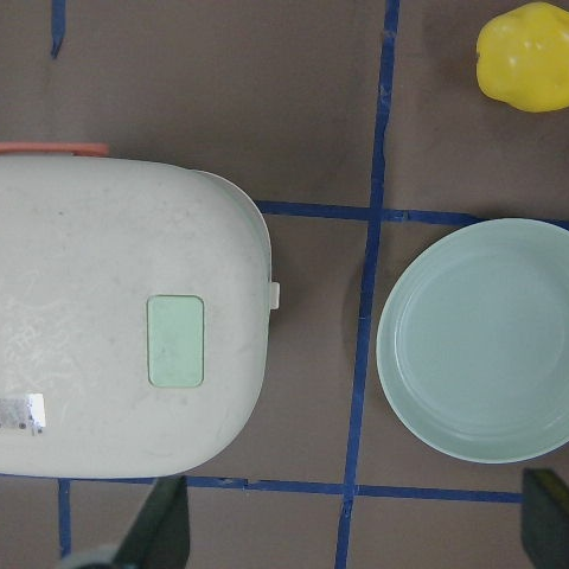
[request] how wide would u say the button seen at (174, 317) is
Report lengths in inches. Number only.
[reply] 1.0
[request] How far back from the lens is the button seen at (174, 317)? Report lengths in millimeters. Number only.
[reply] 256
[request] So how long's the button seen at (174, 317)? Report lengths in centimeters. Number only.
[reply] 4.4
